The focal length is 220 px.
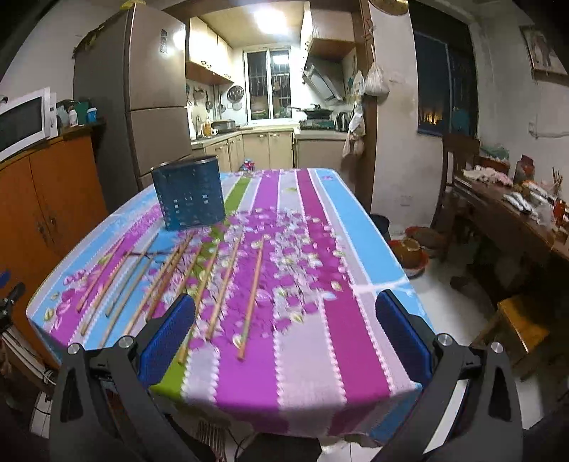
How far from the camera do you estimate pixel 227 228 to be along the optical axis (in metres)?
0.437

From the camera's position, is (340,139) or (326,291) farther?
(340,139)

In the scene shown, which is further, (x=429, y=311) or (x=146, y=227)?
(x=429, y=311)

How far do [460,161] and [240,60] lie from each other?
3.493 meters

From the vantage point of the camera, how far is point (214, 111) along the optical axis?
3.051 meters

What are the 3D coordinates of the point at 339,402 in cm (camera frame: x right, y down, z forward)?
(4.9, 15.4, 15.2)

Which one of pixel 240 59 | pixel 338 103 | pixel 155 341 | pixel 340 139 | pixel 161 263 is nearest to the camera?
pixel 155 341

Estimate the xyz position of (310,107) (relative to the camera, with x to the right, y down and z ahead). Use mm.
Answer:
(322, -1679, 2506)

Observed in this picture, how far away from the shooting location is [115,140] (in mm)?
797

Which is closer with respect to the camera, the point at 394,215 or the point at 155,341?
the point at 155,341

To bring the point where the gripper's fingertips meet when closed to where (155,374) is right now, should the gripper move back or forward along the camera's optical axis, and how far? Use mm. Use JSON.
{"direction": "back", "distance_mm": 67}

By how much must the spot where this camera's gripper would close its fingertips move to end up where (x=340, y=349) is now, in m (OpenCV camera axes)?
(0.057, 0.085, 0.075)

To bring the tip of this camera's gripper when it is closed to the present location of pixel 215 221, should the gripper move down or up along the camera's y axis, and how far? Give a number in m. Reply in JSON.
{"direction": "up", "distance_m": 0.065}

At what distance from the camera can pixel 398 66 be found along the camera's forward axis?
1073 millimetres

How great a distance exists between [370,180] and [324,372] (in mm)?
1620

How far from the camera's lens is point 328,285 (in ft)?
0.950

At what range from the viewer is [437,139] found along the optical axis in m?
1.342

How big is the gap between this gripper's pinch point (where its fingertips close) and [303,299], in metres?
0.151

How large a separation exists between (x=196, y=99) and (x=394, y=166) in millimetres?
2652

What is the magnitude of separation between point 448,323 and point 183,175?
1387 mm

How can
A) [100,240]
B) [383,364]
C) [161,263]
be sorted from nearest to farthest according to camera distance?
[383,364]
[161,263]
[100,240]

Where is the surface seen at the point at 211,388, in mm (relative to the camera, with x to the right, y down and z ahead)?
(-73, 151, 166)

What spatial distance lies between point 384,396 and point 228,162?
2.604 meters

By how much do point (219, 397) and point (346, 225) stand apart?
37.0 cm

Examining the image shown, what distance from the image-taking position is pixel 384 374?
169 millimetres

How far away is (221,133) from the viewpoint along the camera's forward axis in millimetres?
2849

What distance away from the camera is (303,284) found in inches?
11.59
